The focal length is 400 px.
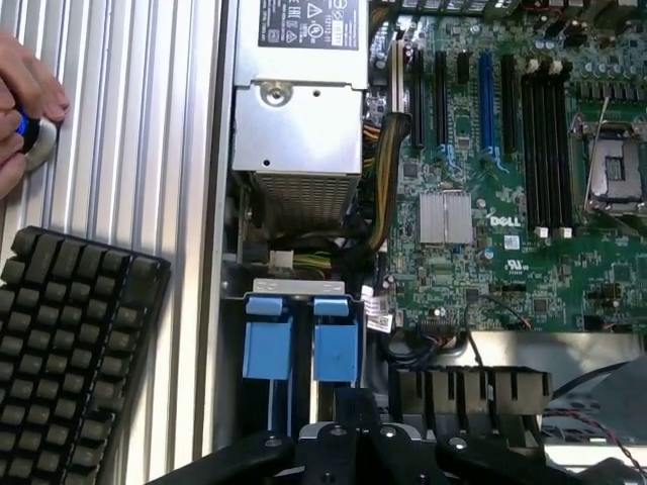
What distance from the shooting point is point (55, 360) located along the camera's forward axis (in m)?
0.301

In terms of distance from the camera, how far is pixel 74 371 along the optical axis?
0.302m

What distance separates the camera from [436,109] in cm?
34.9

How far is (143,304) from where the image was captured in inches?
12.45

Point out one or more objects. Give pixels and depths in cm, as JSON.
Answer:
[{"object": "black keyboard", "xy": [71, 345], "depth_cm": 30.2}]

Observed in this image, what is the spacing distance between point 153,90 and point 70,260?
0.173 metres

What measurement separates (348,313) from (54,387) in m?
0.253

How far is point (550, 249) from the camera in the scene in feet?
1.101

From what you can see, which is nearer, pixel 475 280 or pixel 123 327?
pixel 123 327

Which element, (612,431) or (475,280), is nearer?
(612,431)

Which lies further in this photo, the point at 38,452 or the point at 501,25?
the point at 501,25

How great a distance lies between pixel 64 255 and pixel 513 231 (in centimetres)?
36.8

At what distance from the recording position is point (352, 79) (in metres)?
0.195

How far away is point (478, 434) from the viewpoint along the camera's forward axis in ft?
0.797

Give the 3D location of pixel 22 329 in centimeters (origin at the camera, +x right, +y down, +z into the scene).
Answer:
(-23.2, 6.4, 30.4)

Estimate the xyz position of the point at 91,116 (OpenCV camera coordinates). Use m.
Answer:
(-0.215, -0.121, 0.366)

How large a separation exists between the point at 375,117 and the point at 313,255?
0.151 metres

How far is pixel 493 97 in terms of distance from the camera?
35.1 centimetres
